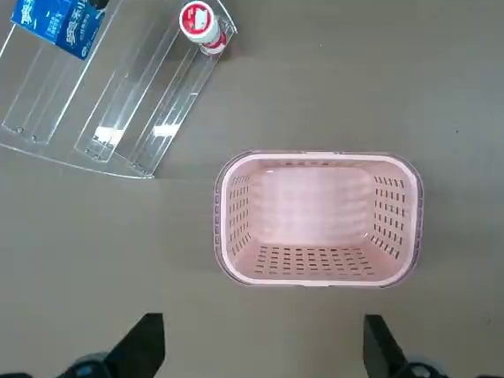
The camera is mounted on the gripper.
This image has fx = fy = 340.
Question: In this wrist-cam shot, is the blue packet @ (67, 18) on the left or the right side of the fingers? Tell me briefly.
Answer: Horizontally, the blue packet @ (67, 18) is offset from the gripper to the left.

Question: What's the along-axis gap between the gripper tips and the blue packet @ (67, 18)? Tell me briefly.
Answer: The approach-axis offset between the TCP and the blue packet @ (67, 18) is 0.255 metres.

